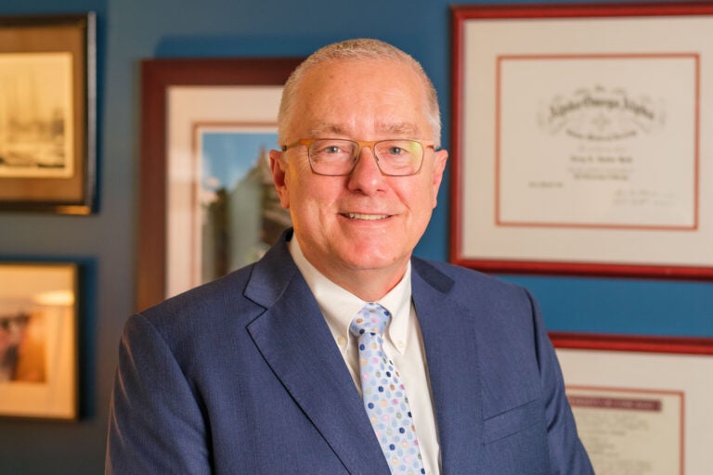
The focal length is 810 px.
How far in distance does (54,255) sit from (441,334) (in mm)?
1396

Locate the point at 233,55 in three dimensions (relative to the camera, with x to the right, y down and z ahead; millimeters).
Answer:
(-362, -536, 2391)

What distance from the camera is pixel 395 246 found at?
1.53 metres

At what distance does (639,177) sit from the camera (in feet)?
7.24

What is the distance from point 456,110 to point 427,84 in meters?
0.66

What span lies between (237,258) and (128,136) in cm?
50

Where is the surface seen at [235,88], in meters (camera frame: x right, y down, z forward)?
(-0.35, -0.44, 2.38)

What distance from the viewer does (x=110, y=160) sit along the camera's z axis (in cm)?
246

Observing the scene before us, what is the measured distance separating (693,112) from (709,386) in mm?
737

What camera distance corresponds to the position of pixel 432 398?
5.16 feet

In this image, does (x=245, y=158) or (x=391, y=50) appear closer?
(x=391, y=50)

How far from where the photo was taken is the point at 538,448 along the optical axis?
5.47 ft

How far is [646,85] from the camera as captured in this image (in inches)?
86.4

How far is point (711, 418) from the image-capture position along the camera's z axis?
7.18 ft

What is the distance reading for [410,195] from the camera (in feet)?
5.07

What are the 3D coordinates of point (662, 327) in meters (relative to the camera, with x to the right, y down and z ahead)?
(0.83, 0.25, 2.22)

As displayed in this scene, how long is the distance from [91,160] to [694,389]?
1842 mm

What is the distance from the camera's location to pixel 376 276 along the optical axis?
156 cm

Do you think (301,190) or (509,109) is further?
(509,109)

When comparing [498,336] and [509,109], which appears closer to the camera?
[498,336]

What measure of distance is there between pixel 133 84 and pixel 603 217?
1.43 m
